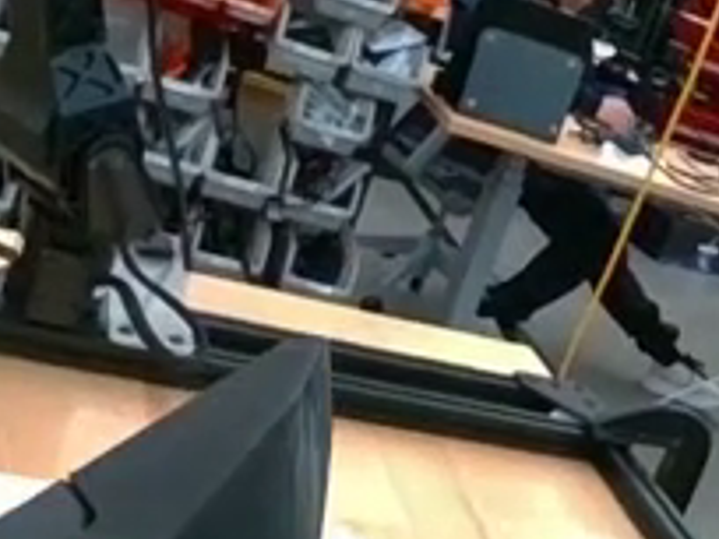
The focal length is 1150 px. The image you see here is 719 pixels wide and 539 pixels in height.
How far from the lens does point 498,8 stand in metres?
2.259

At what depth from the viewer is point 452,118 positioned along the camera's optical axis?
2.282 meters

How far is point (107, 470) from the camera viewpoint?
79mm

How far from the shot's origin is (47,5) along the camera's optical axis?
0.581m

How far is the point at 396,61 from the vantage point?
2262mm

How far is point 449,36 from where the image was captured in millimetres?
2368

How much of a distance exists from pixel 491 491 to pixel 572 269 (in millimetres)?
2275

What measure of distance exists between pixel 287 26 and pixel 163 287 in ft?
5.104

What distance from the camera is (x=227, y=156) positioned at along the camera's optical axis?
91.98 inches

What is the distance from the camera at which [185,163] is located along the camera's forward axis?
7.491ft

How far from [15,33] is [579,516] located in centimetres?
42.2

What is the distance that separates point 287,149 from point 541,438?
1.640m

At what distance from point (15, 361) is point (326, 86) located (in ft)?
5.480

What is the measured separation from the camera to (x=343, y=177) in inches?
93.36

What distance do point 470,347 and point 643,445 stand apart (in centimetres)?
15.6

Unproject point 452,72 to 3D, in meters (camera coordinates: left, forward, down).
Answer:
(-0.199, 2.360, -0.413)

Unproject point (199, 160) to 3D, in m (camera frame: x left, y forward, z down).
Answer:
(0.308, 2.277, -0.218)

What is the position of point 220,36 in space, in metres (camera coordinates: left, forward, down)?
(0.268, 2.253, -0.458)
